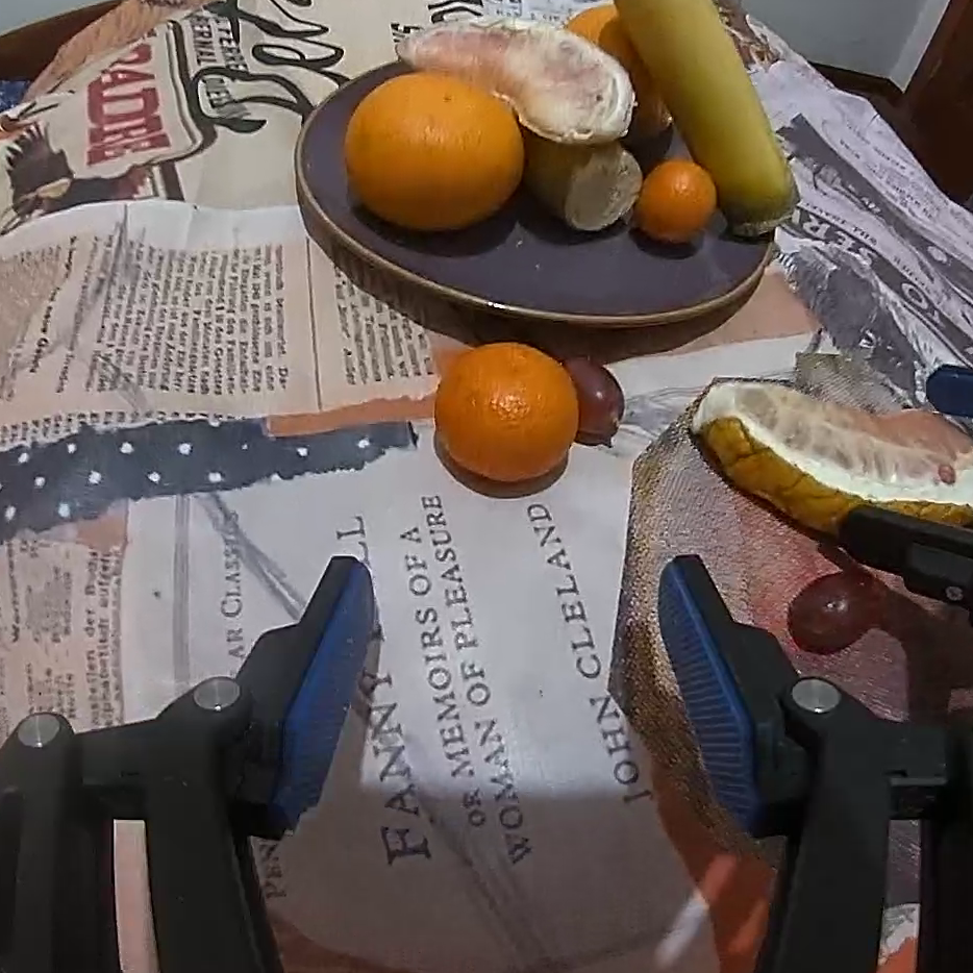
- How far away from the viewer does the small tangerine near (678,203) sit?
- Around 22.4 cm
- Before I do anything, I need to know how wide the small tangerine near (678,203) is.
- Around 3.0 cm
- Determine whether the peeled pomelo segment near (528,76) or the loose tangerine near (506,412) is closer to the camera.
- The loose tangerine
